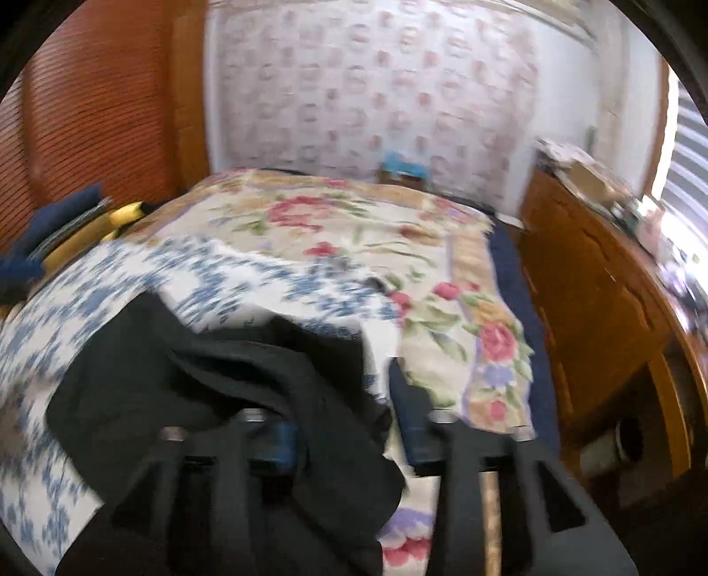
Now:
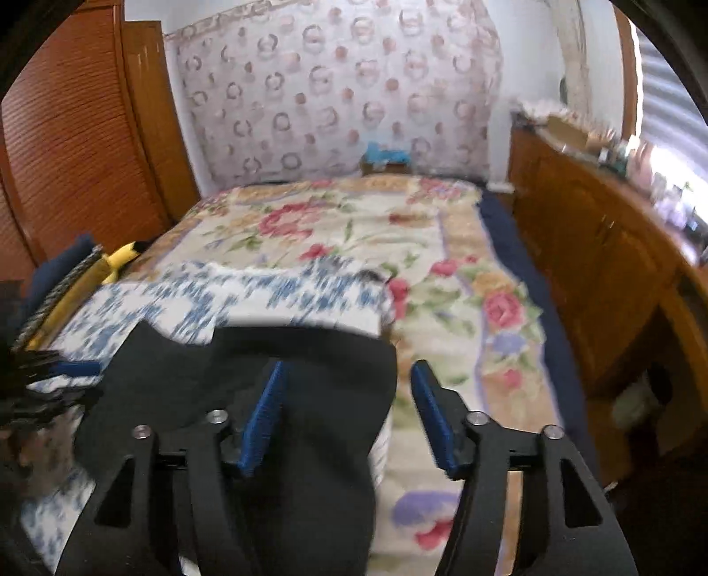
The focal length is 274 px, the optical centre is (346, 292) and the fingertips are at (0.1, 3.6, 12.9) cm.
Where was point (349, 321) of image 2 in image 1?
[370, 331]
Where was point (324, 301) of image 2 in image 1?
[345, 306]
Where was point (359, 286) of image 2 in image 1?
[379, 297]
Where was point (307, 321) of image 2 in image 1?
[328, 323]
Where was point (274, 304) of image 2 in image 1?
[291, 299]
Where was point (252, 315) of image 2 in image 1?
[267, 306]
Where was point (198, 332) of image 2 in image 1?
[204, 314]
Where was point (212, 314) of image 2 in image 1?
[221, 297]
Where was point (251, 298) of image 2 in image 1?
[265, 288]
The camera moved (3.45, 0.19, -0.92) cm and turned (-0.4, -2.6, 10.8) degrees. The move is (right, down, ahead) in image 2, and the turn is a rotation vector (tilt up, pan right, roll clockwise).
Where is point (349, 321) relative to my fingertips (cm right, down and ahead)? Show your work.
Match in image 1: (370, 331)
Lens distortion: small
Corrected for the turn = (370, 331) rotated by (0.4, 2.6, -10.8) degrees = (389, 323)
Parallax in x = 389 - 349 = 40 px
Pixels from centre = 389 - 346 = 43 px
Depth = (focal length * move right - pixels from centre * move ahead) / parallax = (274 * 3.45 - 43 * (-0.92)) / 40 = (945.3 - (-39.56)) / 40 = 984.86 / 40 = 24.6 cm
Right of the camera = (x - centre x) * depth / focal length = (349 - 346) * 24.6 / 274 = 0.3 cm
Down from the camera = (y - centre y) * depth / focal length = (321 - 292) * 24.6 / 274 = 2.6 cm
From the fingertips = (right, down, depth) - fingertips = (0.3, 2.6, 24.6) - (0.1, 3.6, 12.9) = (0.2, -1.0, 11.7) cm
Between the fingers? no
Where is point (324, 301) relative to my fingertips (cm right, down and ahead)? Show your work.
Match in image 1: (345, 306)
Lens distortion: small
Corrected for the turn = (345, 306) rotated by (0.4, 2.6, -10.8) degrees = (360, 303)
Parallax in x = 360 - 324 = 36 px
Pixels from centre = 360 - 346 = 14 px
Depth = (focal length * move right - pixels from centre * move ahead) / parallax = (274 * 3.45 - 14 * (-0.92)) / 36 = (945.3 - (-12.88)) / 36 = 958.18 / 36 = 26.6 cm
Right of the camera = (x - centre x) * depth / focal length = (324 - 346) * 26.6 / 274 = -2.1 cm
Down from the camera = (y - centre y) * depth / focal length = (301 - 292) * 26.6 / 274 = 0.9 cm
From the fingertips = (right, down, depth) - fingertips = (-2.1, 0.9, 26.6) - (0.1, 3.6, 12.9) = (-2.2, -2.7, 13.7) cm
Between the fingers? no
